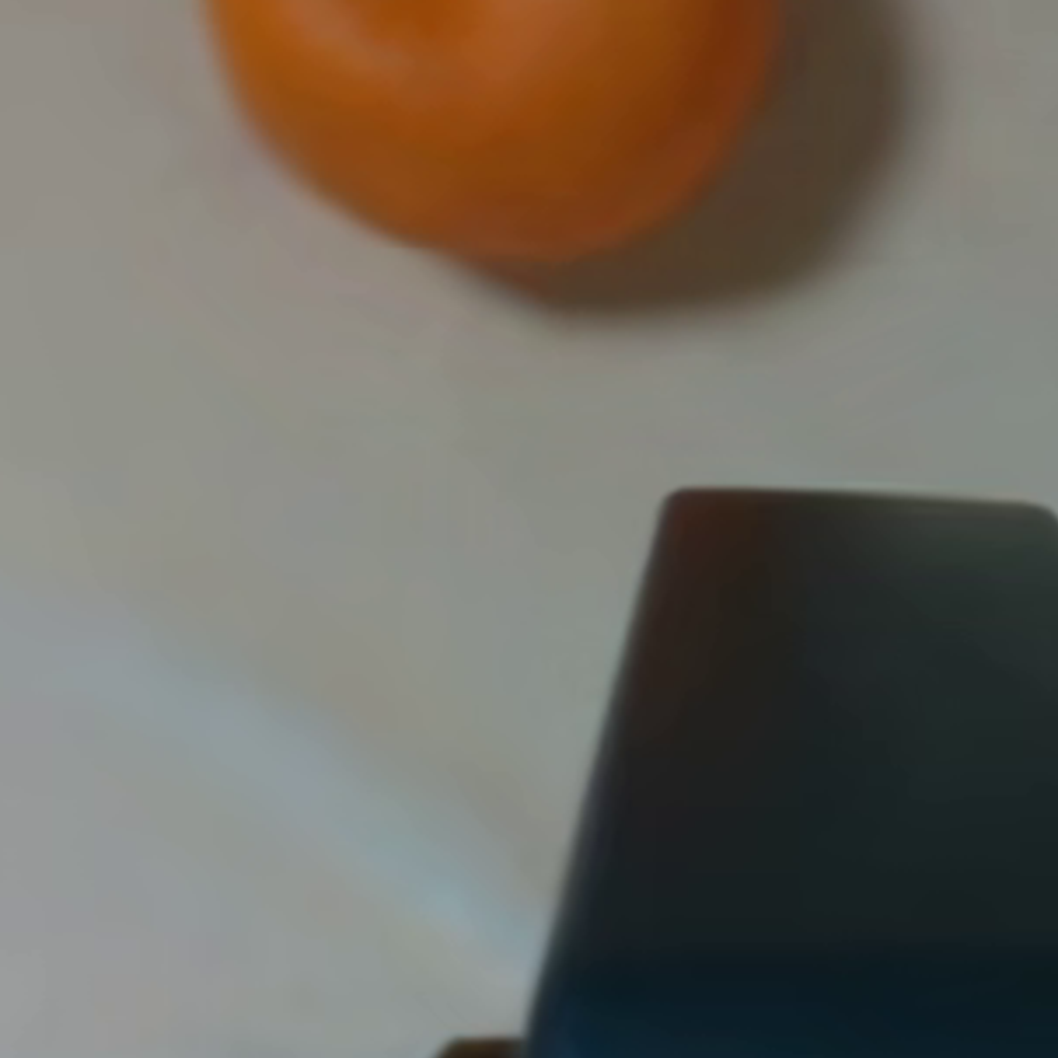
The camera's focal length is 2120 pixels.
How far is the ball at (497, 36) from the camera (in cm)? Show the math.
Physical size ~ 7.1 cm
Edges: (214, 36), (776, 36)
Size in the image = 776 - 214 = 562 px
Depth = focal length * physical size / size in the image = 2120 * 7.1 / 562 = 26.8 cm
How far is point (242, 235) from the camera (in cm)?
30.8
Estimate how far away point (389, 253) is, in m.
0.307
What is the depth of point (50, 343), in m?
0.310
